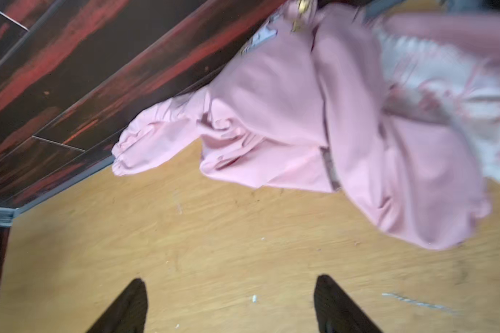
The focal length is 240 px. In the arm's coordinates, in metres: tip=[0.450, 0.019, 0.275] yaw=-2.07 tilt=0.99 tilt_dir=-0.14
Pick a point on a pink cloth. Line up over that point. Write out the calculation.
Pink cloth: pixel (294, 100)
Spot straight below the gripper: (324, 275)
Gap right in the picture ≈ 0.012 m (measured in the arm's xy plane; from this camera angle, the point appears left of the landing spot)
Gap up in the picture ≈ 0.170 m
Picture right, in the arm's axes = (cos(yaw), sin(yaw)) = (cos(-2.07), sin(-2.07)) = (-0.479, -0.878)
Picture up, in the arm's axes = (-sin(yaw), cos(yaw)) = (0.878, -0.479)
Move = gap right × picture right + gap up × picture up = 0.012 × (-0.479, -0.878) + 0.170 × (0.878, -0.479) = (0.144, -0.092) m
Goal = tip + move = (0.450, 0.019) + (0.144, -0.092) = (0.594, -0.073) m
Length of the move = √(0.144² + (-0.092)²) = 0.171 m
Lined up already (within 0.02 m)? 0.171 ≥ 0.02, so no
